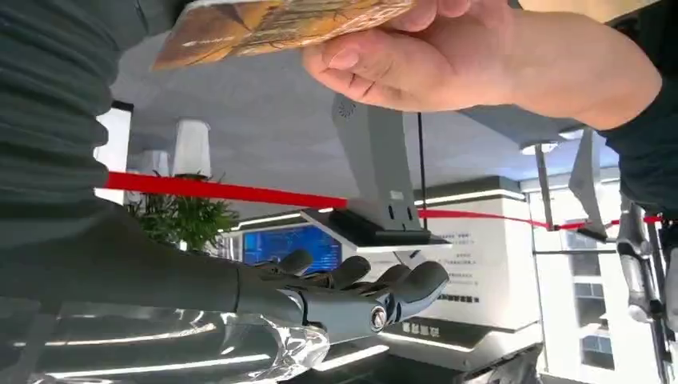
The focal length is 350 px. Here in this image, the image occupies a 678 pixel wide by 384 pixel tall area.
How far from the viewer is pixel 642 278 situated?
1648mm

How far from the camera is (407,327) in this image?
22.499 feet

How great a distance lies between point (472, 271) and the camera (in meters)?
6.201
